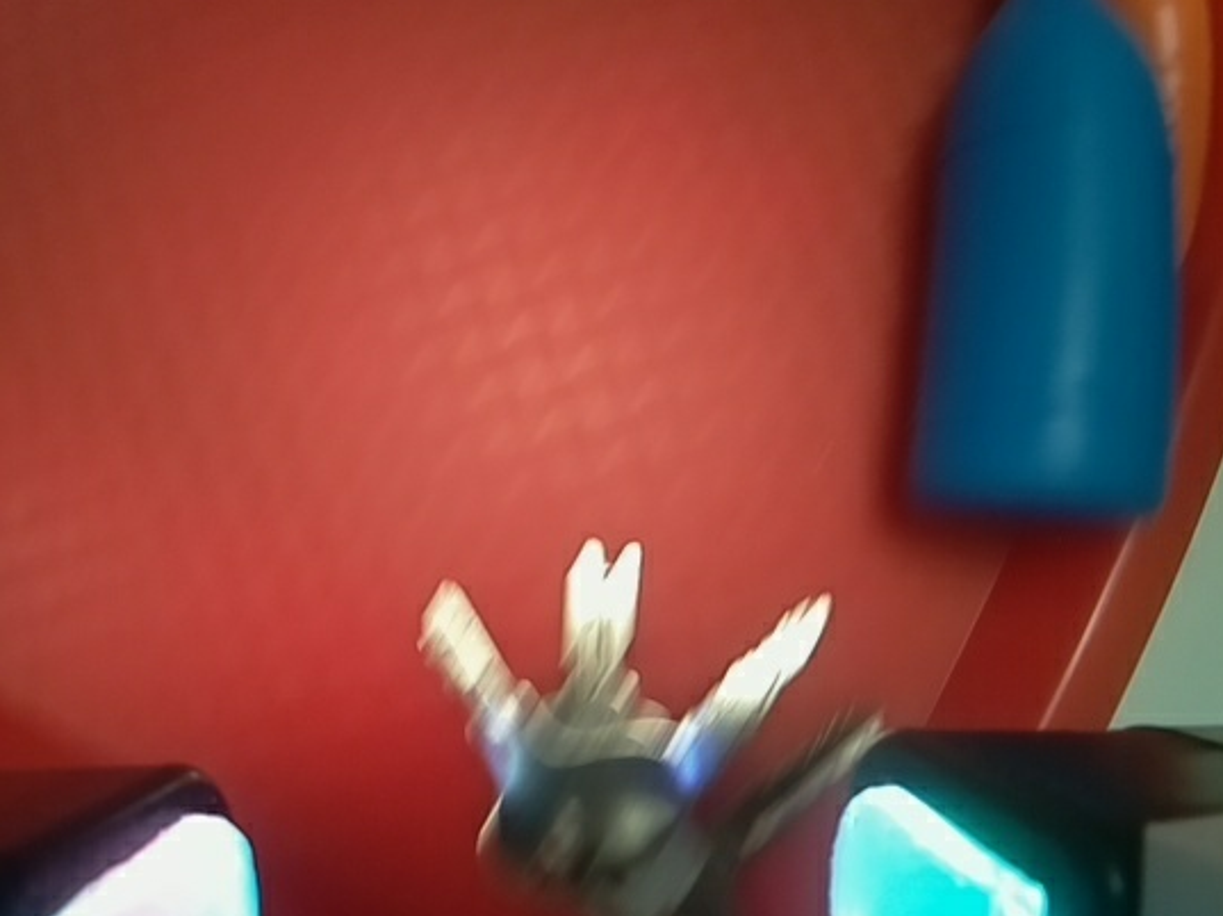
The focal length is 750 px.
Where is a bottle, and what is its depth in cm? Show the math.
Location: (1048, 281)
Edges: (935, 239), (1175, 262)
Size in pixels = √((1175 − 935)² + (262 − 239)²) = 241 px
True size ≈ 3.2 cm
Distance from the camera = focal length × true size / size in pixels = 750 × 3.2 / 241 = 10.0 cm
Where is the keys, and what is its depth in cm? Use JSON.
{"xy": [602, 746], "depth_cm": 12.2}
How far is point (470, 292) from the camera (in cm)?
12.4
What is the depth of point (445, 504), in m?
0.125
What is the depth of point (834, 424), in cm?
12.3
